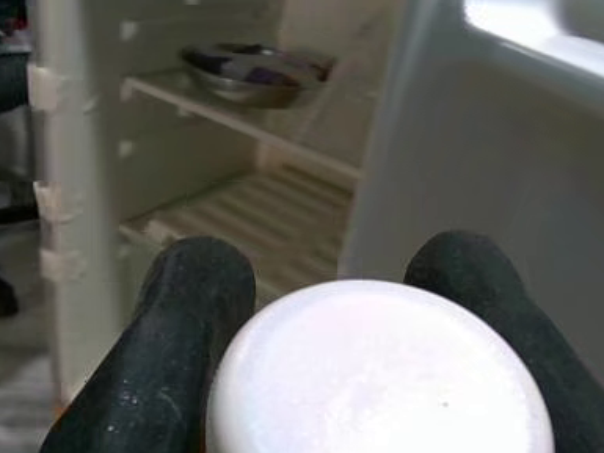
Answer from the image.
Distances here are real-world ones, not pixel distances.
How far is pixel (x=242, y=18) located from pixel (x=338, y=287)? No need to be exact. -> about 75 centimetres
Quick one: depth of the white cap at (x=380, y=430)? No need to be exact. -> about 6 centimetres
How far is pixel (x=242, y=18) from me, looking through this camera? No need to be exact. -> about 77 centimetres
